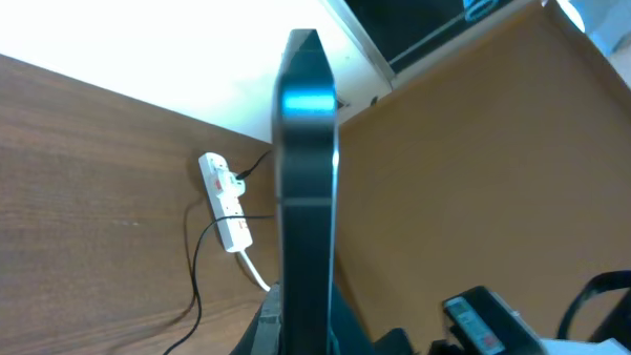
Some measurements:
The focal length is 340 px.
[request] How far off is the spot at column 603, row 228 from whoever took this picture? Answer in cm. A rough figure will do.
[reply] About 72 cm
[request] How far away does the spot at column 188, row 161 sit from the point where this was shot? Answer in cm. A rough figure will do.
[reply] About 67 cm
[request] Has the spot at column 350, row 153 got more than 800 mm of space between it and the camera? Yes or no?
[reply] Yes
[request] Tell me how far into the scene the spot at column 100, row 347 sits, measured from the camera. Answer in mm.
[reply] About 383 mm
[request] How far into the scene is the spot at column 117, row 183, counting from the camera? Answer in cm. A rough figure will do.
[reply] About 51 cm
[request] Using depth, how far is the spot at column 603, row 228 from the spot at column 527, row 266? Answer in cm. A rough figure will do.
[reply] About 16 cm
